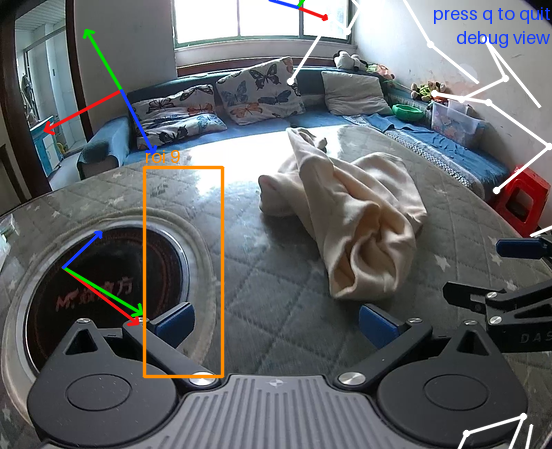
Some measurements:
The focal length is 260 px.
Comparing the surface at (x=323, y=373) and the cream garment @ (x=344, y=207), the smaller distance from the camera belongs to the surface at (x=323, y=373).
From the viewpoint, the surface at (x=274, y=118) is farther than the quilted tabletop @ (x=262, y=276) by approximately 57.5 in.
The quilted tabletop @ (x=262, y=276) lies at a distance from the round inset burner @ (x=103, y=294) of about 7.0 in.
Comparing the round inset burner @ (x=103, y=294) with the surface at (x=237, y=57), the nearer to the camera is the round inset burner @ (x=103, y=294).
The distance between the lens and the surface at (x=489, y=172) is 45.2 in.
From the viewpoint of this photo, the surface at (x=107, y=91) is 54.5 in away.
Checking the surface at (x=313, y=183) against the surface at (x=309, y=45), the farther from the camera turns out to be the surface at (x=309, y=45).
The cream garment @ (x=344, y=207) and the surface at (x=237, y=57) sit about 104.2 in from each other.
